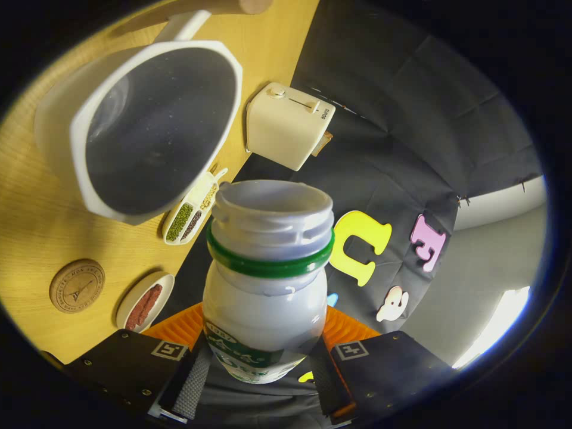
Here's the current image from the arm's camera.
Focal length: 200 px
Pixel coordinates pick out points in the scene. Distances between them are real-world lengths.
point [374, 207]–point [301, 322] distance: 912 millimeters
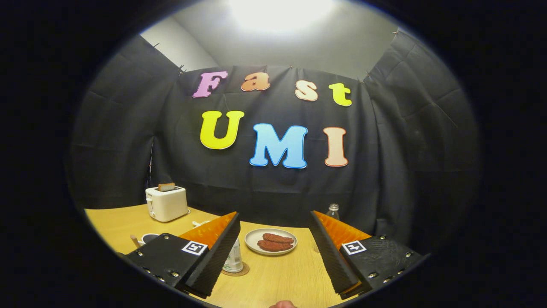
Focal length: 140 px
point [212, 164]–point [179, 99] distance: 836 millimeters
